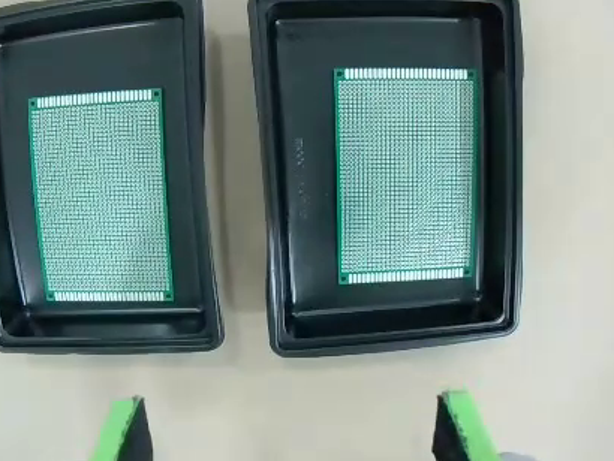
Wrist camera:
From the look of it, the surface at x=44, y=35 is 26 cm from the camera.
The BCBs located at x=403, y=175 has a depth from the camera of 30 cm.
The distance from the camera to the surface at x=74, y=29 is 26 cm.
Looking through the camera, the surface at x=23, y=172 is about 28 cm away.
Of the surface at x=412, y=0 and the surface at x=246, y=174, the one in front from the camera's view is the surface at x=412, y=0.
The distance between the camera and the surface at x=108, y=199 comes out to 29 cm.
